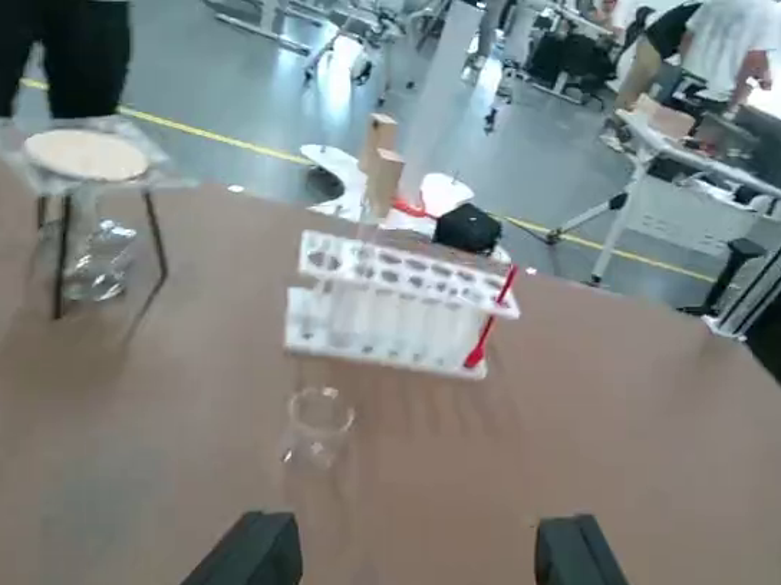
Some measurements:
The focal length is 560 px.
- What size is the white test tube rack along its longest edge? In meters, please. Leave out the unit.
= 0.215
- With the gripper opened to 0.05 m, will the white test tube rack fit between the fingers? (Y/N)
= N.
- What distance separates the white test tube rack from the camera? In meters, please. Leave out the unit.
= 0.568
